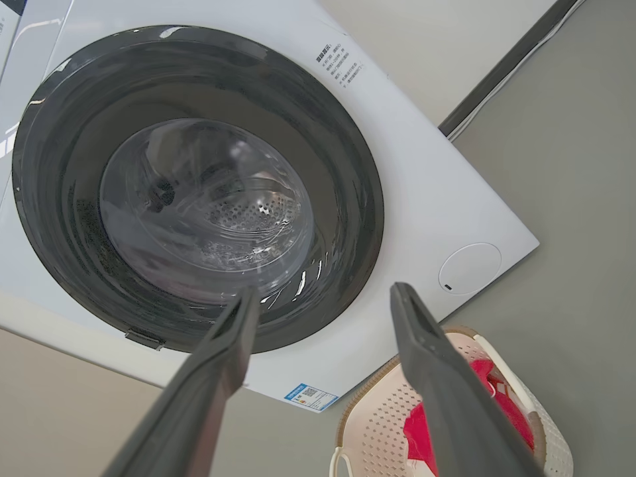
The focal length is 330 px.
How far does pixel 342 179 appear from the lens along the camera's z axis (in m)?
0.406

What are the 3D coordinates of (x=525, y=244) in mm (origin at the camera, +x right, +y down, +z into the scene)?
(319, 10, 496)

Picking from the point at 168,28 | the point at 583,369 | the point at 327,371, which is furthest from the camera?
the point at 327,371

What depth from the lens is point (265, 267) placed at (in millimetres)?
554

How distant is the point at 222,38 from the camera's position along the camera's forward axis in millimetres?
319

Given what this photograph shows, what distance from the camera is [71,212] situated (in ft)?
1.420

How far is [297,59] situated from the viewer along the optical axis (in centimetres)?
33.8

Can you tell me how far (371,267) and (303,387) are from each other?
0.368m

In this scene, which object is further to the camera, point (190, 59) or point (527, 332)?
point (527, 332)

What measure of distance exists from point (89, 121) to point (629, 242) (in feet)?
2.456

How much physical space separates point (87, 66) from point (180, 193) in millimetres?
191

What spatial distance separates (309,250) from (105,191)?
11.65 inches

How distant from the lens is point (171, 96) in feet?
1.165

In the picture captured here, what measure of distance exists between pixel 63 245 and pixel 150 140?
0.202m

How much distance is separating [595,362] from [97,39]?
732 mm

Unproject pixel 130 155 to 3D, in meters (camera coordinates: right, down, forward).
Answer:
(-0.240, -0.106, 0.415)

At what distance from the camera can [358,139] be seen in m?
0.371

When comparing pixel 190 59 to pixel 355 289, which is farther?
pixel 355 289

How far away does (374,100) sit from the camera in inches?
14.33

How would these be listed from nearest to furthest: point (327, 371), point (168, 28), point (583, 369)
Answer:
point (168, 28) < point (583, 369) < point (327, 371)

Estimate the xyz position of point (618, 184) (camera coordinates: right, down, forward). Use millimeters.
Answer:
(463, -83, 484)

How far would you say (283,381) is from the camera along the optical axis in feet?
2.241

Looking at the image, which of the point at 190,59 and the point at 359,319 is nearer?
the point at 190,59
